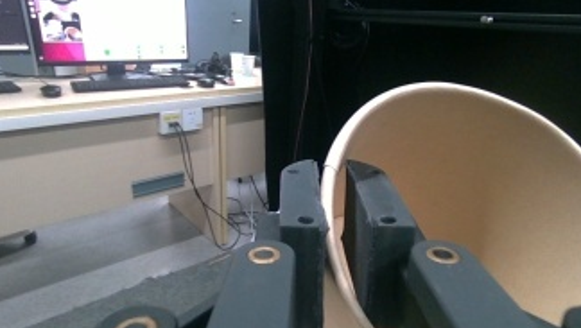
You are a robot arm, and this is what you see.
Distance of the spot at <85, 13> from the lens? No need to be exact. 150 cm
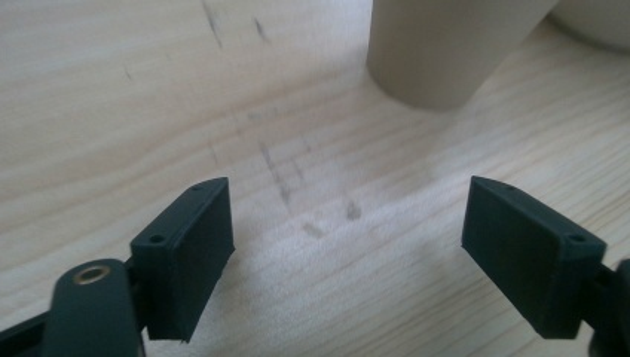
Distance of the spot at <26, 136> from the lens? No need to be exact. 13 cm
